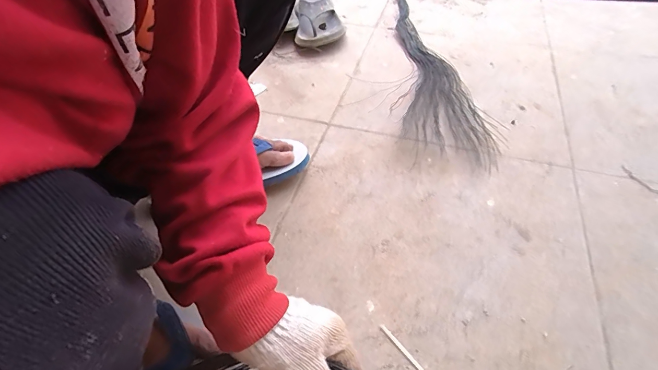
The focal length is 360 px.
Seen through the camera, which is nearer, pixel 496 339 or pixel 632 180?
pixel 496 339

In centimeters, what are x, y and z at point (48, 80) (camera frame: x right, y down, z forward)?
(-12.8, -4.8, 15.8)

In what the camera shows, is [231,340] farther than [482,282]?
No

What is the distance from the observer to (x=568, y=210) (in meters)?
0.529

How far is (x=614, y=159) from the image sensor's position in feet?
1.912

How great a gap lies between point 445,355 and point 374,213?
202 millimetres

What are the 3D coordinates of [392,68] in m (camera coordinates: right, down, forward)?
(0.142, -0.263, 0.804)

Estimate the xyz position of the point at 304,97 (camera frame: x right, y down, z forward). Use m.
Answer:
(-0.050, -0.178, 0.724)

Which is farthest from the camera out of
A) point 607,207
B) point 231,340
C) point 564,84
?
point 564,84

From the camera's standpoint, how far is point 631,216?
516 millimetres

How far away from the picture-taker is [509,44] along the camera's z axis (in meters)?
0.860

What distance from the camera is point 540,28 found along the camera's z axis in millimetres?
894

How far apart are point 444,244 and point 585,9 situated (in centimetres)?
93.7

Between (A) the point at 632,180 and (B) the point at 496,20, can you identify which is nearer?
(A) the point at 632,180

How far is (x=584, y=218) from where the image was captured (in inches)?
20.52

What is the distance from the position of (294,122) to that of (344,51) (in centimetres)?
29.1

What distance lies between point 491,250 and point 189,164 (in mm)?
397

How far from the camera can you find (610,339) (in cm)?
41.1

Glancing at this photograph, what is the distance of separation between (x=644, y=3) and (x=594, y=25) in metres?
0.208

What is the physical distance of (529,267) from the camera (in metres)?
0.468

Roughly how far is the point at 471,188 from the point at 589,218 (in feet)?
0.511

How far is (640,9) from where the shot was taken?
956 millimetres

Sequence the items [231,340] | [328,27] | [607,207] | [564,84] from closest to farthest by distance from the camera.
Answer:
[231,340]
[607,207]
[564,84]
[328,27]
